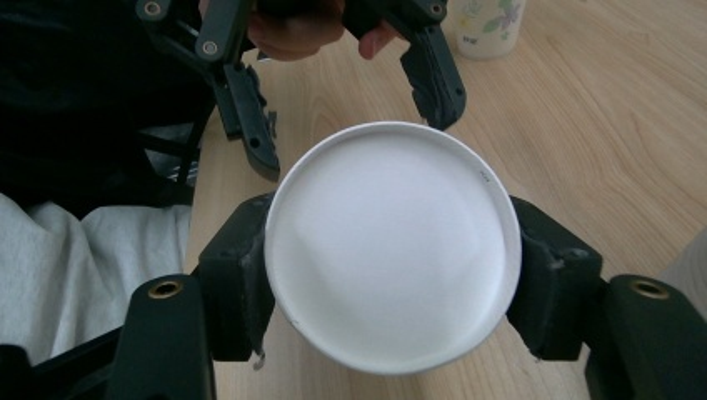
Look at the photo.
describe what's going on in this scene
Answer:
a black gripper is holding a white, round-rimmed object over a light wood-look table. another black gripper with a hand behind it is at the top, and a pale flowery cup stands near the top right. there's grey fabric off the left side of the table.
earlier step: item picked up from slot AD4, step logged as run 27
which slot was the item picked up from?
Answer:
it was picked up from slot AD4.
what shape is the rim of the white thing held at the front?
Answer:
round, like a circle
Pick the nearer of point x=524, y=65 and the white paper cup at x=392, y=250.
Answer:
The white paper cup at x=392, y=250
What is the true 3D distance from the white paper cup at x=392, y=250 to point x=524, y=65? Don't use digits.
Answer:
Thirty-one centimetres
Tell me how far into the scene point x=386, y=289 sits, measured from the camera. Don't use digits.
Answer:
Eight centimetres
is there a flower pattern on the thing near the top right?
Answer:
yes, there is
